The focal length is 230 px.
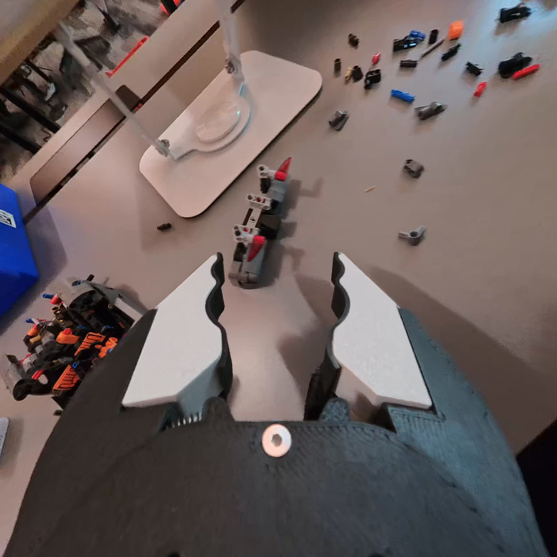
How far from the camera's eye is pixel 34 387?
0.728 feet

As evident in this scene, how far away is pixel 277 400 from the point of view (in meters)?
0.176

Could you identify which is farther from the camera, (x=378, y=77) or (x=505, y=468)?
(x=378, y=77)

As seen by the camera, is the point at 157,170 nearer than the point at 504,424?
No

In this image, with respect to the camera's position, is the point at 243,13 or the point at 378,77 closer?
the point at 378,77

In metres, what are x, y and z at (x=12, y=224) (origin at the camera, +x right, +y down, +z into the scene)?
(-0.416, -0.085, 0.366)

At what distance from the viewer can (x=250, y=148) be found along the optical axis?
0.863ft

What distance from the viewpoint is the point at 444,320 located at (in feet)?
0.511

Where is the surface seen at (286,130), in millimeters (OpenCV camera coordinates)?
(9, -163, 258)

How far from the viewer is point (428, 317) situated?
159 mm

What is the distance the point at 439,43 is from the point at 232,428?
351mm

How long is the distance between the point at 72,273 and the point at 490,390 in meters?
0.437

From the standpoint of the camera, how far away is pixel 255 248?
180 mm

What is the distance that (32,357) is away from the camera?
0.732 ft

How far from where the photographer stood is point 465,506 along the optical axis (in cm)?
4.1

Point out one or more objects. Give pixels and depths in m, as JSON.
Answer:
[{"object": "blue box", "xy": [15, 256], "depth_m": 0.319}]

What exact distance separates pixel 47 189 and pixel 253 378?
0.498 meters

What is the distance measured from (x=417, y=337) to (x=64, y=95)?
4.097 metres
